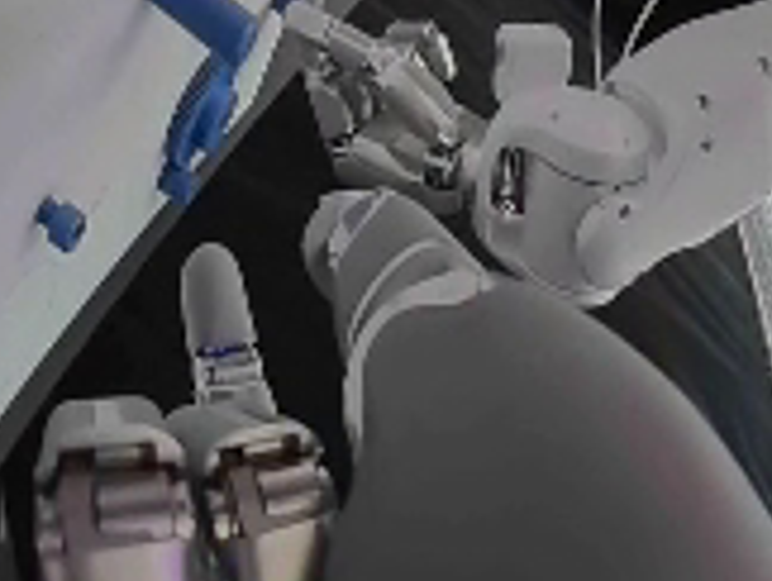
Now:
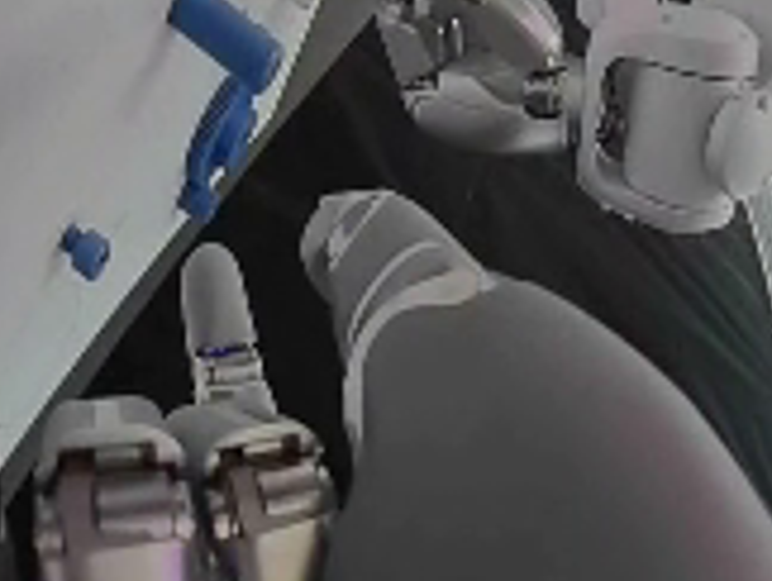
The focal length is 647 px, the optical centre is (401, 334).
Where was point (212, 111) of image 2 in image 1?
[192, 90]
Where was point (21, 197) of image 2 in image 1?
out of view
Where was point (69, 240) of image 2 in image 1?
[45, 212]
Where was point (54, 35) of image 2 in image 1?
[30, 3]
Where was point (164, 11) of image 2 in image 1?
out of view
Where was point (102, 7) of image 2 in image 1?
out of view
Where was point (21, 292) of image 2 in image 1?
out of view
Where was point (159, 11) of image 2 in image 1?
out of view
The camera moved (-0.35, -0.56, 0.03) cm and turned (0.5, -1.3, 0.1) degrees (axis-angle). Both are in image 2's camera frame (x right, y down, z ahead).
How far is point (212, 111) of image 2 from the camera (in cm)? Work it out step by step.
In image 1: (192, 90)
Lens distortion: too large to triangulate
Depth ≈ 33.6 cm
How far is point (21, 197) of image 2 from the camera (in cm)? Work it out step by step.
In image 1: out of view, so can't triangulate
Depth ≈ 15.8 cm
